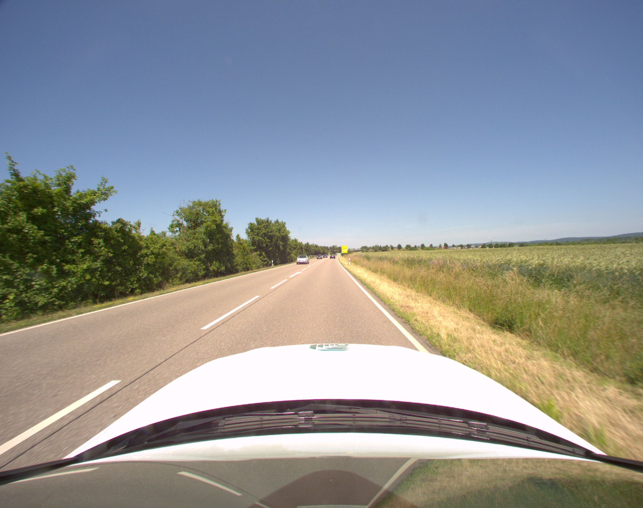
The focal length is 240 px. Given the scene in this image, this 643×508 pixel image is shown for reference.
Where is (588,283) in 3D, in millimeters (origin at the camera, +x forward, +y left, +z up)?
(6199, -6764, -796)

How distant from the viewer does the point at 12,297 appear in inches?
264

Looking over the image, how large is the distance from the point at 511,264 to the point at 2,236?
1617 centimetres

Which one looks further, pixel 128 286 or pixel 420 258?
pixel 420 258

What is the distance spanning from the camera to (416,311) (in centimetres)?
583

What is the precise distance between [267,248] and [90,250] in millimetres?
23743

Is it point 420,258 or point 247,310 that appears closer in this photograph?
point 247,310

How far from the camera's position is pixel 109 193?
9.83 meters

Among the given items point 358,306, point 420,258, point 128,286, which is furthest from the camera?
point 420,258

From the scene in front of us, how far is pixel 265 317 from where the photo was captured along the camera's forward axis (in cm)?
582

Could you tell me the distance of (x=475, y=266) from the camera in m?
10.7

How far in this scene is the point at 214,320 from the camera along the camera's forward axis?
225 inches

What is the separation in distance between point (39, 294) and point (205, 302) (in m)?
4.99

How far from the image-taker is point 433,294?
9211 mm

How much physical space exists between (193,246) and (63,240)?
7.16 metres

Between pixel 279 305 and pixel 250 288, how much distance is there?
169 inches

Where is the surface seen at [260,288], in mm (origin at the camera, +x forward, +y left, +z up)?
(11192, 3053, -1633)

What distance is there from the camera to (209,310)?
6.65 m

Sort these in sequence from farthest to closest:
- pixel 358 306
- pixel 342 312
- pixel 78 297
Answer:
pixel 78 297 > pixel 358 306 > pixel 342 312

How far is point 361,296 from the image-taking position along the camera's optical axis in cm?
857

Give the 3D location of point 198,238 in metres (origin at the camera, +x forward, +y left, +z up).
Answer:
(16.58, 8.77, 0.95)

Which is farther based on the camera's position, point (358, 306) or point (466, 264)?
point (466, 264)

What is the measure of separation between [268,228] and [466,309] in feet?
98.8
